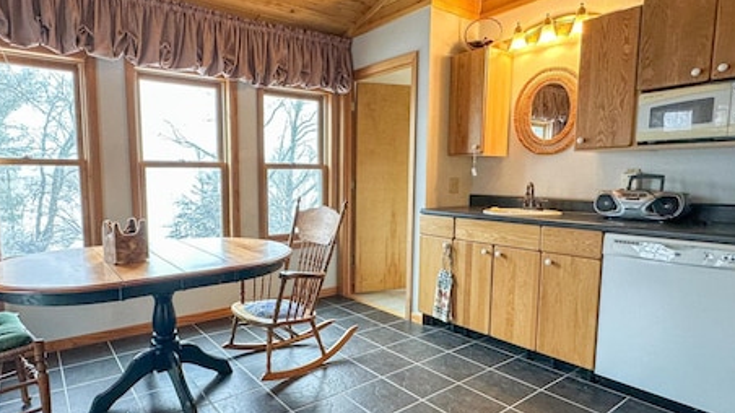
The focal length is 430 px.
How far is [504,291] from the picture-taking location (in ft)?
9.21

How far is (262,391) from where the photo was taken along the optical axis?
2.19m

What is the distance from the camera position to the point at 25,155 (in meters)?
2.45

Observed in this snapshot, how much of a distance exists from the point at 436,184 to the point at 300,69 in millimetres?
1440

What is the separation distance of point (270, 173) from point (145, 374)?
1.98 m

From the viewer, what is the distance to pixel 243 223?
3450 millimetres

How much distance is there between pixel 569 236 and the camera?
2508 millimetres

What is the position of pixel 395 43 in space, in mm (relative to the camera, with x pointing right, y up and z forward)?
(200, 1274, 3478)

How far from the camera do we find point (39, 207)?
2519 mm

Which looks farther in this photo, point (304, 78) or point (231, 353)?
point (304, 78)

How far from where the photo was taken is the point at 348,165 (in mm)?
3997

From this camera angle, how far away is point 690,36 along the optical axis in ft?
7.77

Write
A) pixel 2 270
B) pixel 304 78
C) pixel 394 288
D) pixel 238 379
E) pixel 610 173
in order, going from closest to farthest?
pixel 2 270 < pixel 238 379 < pixel 610 173 < pixel 304 78 < pixel 394 288

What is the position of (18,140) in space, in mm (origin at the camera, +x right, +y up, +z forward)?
(-2148, 407, 2427)

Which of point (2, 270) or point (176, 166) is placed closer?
point (2, 270)

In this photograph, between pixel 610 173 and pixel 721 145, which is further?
pixel 610 173

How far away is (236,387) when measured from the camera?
221 cm

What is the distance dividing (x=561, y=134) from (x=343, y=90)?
1753 mm

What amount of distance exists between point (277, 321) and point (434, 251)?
139cm

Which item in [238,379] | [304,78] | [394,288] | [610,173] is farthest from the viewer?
[394,288]

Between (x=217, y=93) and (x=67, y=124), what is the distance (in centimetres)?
108

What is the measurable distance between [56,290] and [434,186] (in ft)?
8.47

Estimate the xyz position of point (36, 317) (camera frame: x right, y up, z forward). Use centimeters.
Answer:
(-208, -70, 246)
